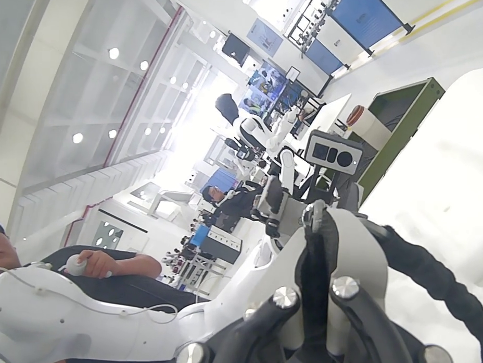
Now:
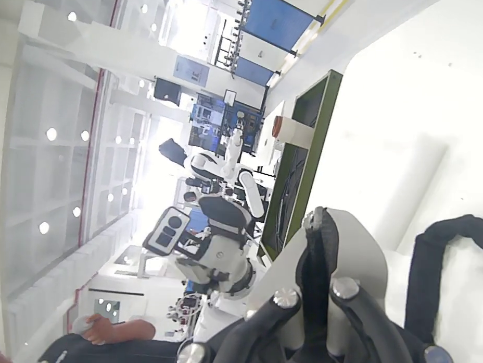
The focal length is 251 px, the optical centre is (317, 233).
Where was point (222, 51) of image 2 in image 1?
[298, 28]
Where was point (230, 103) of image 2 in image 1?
[291, 80]
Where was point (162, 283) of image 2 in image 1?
[167, 228]
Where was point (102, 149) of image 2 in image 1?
[155, 84]
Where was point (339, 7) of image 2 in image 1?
[431, 22]
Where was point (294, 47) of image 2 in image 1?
[372, 46]
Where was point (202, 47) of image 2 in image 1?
[280, 18]
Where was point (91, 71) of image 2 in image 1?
[170, 6]
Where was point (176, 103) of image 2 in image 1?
[240, 63]
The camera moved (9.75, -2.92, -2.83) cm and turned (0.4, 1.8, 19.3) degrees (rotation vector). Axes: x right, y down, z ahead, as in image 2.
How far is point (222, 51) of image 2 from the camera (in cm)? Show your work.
Match in image 1: (298, 28)
Lens distortion: too large to triangulate
Depth by eye ≈ 445.6 cm
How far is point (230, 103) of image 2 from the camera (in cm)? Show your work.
Match in image 1: (291, 80)
Lens distortion: small
Corrected for the turn = (291, 80) rotated by (-0.4, -1.8, -19.3) degrees = (234, 100)
Shift in x = 234 - 230 = 4 px, too small to triangulate
Depth by eye ≈ 454.6 cm
